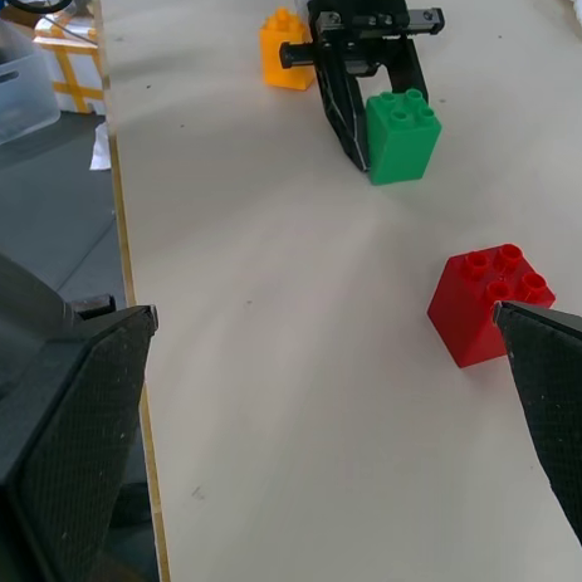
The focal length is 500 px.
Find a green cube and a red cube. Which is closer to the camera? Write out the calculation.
Green cube: pixel (404, 128), depth ≈ 25.0 cm
Red cube: pixel (479, 279), depth ≈ 18.9 cm
Depths: 18.9 < 25.0
Closer to the camera: red cube
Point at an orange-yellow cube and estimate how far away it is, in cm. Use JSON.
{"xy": [283, 28], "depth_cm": 31.3}
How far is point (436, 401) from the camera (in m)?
0.19
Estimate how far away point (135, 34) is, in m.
0.38
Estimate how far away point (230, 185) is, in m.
0.27
